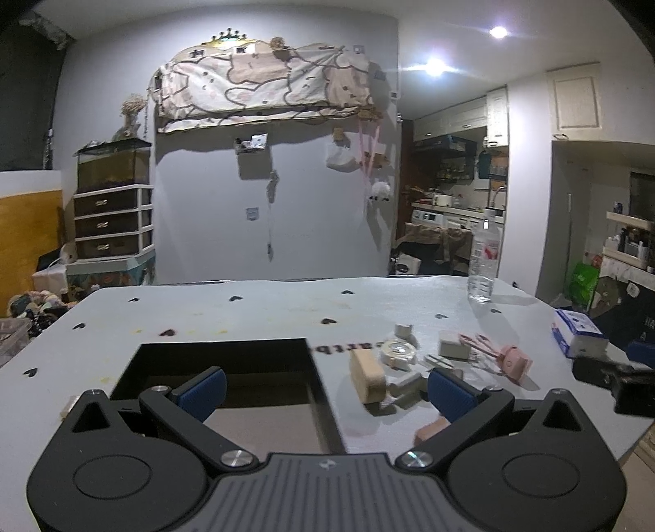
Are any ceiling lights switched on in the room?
Yes, bright lights are shining on the ceiling.
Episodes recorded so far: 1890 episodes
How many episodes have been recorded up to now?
So far, 1890 episodes have been recorded.
Is it the spot near (x=367, y=375) or the point at (x=522, y=201) that's farther from the camera?
the point at (x=522, y=201)
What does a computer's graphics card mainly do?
It mainly renders the images and video that are shown on the screen.
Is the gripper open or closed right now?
It is open.
Estimate the camera's range to the black box near (x=220, y=357). Round it.
33 cm
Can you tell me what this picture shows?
A gripper reaches over a white table holding an open black box, a clear bottle and various small items, with a grey wall, a drawer unit and a kitchen area behind.
